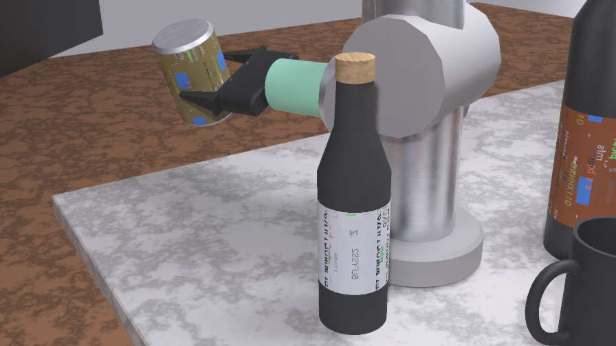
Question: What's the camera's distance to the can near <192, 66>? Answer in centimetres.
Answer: Around 75.1 cm.

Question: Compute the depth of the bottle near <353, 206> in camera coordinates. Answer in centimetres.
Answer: Around 51.6 cm.

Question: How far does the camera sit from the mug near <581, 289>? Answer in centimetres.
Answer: Around 48.8 cm.

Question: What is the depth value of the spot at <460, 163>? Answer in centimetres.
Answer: Around 91.0 cm.

